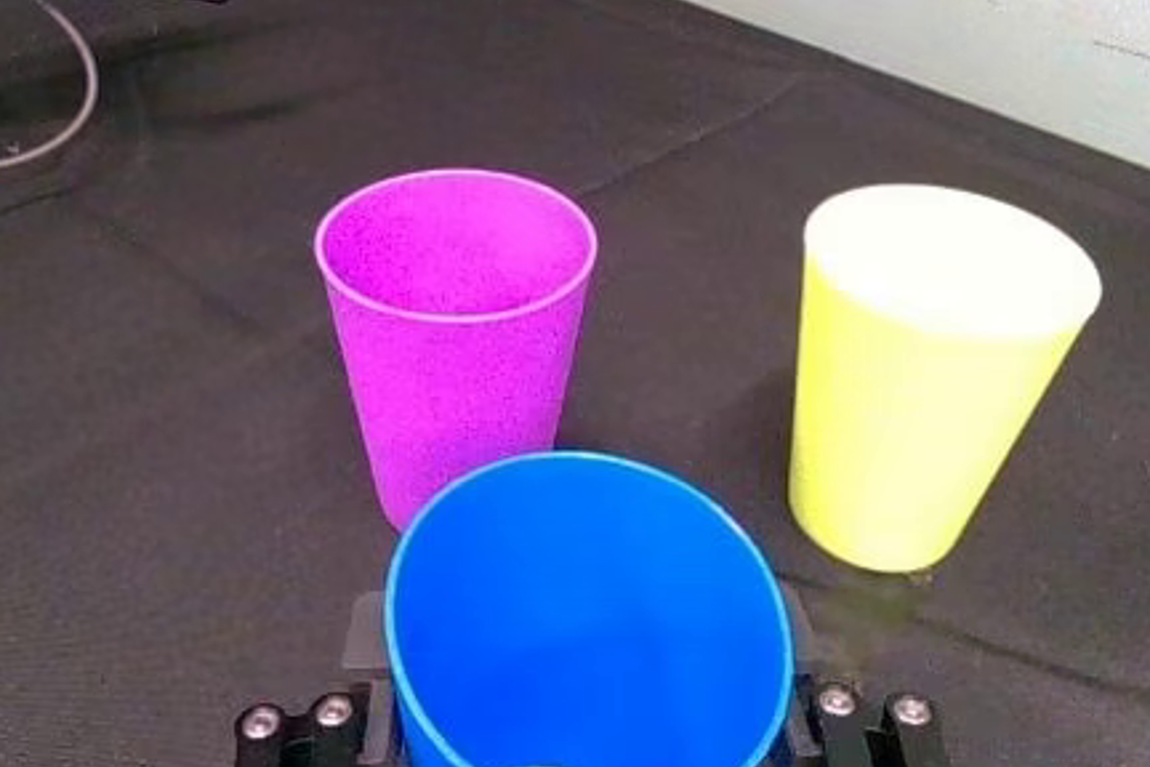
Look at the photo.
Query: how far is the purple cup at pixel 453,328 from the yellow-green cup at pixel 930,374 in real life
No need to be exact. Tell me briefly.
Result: Roughly 99 millimetres.
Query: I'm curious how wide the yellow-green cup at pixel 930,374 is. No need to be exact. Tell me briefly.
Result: Best guess: 56 millimetres.
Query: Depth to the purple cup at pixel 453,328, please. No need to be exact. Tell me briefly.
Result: It's roughly 212 millimetres from the lens.
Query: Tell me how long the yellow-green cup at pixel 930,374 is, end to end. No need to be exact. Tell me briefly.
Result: About 94 millimetres.
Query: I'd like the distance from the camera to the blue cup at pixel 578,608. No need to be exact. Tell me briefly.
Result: I'd say 182 millimetres.
